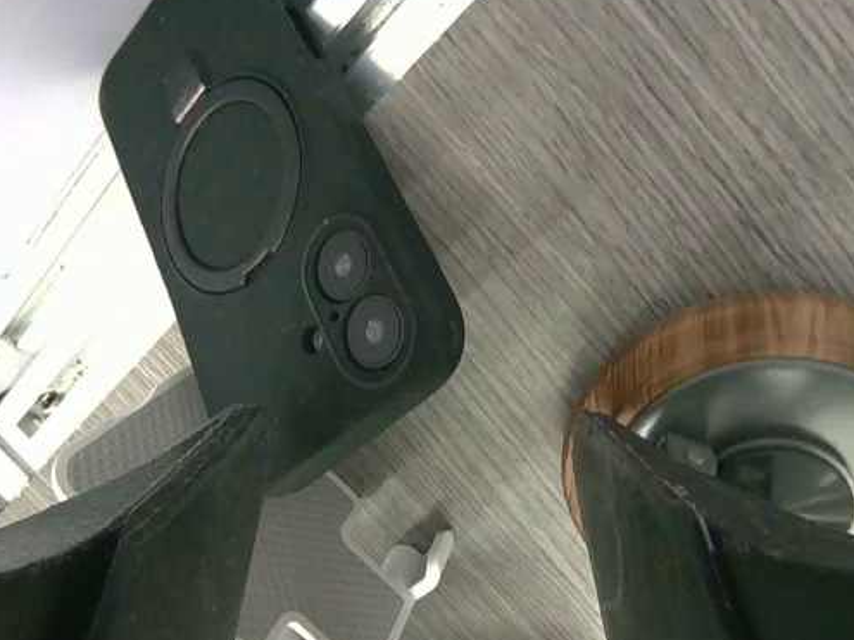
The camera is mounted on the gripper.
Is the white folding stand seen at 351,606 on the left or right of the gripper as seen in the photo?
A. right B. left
B. left
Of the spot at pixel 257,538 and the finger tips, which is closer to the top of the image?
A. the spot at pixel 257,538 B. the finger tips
B. the finger tips
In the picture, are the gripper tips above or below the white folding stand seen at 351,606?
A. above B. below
A. above
